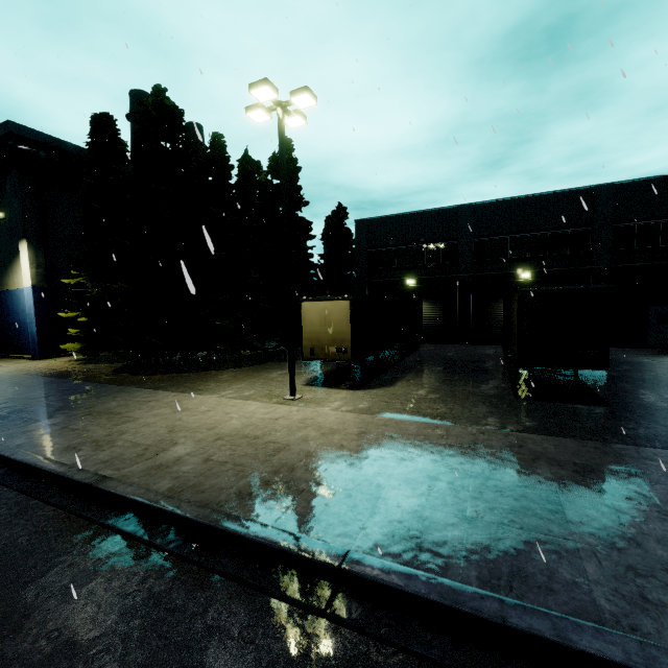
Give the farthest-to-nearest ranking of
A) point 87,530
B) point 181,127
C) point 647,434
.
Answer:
point 181,127, point 647,434, point 87,530

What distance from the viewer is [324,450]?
7.21 metres

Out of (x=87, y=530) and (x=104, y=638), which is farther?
(x=87, y=530)

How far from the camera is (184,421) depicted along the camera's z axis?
30.8 feet

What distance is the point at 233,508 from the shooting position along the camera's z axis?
523 cm

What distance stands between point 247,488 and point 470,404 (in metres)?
7.57

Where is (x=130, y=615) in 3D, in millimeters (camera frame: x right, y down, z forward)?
(-2279, 3158, 3750)

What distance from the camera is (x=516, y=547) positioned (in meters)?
4.22

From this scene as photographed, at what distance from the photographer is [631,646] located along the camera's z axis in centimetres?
296

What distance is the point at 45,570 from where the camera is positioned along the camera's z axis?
14.6 feet

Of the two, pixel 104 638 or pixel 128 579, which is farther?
pixel 128 579

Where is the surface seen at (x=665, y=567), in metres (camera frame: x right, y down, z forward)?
(3.81, 2.68, 3.84)

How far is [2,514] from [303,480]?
5167 mm

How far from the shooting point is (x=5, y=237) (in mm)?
25156

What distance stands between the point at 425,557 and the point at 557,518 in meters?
2.17

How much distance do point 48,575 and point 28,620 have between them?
705 mm

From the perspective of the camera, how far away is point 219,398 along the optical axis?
460 inches

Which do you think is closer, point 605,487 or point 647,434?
point 605,487

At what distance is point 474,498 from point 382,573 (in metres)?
2.21

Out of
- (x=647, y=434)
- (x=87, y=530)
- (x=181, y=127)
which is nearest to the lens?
(x=87, y=530)

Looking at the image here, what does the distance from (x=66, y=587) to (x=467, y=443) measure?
707 cm

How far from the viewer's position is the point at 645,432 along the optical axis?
26.3ft

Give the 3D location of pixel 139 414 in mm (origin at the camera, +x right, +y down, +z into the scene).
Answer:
(-5883, 2445, 10094)
